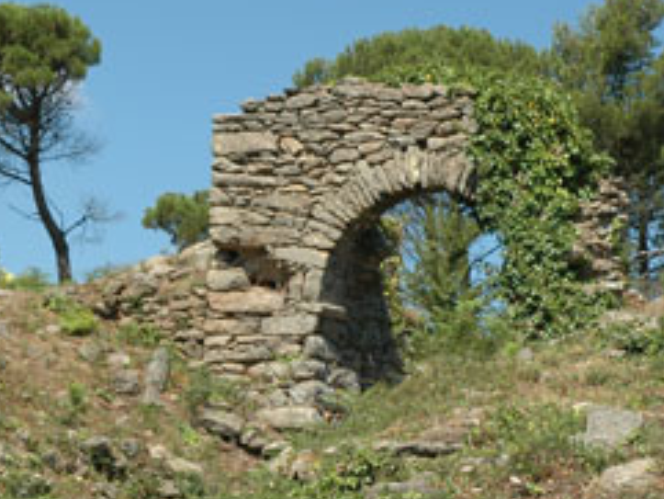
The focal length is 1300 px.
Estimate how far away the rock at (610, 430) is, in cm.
736.3
